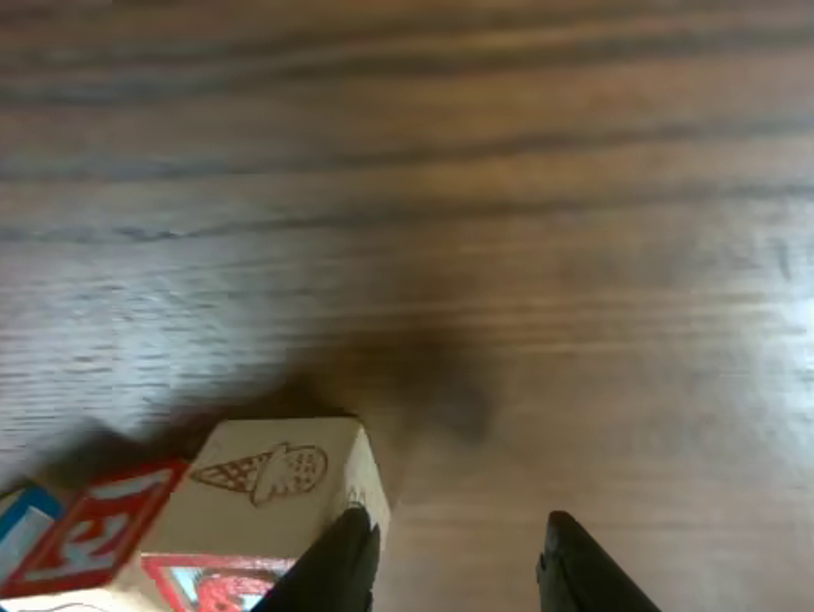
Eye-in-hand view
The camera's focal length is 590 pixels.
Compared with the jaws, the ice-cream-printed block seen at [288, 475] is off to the left.
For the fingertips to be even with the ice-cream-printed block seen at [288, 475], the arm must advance 1cm.
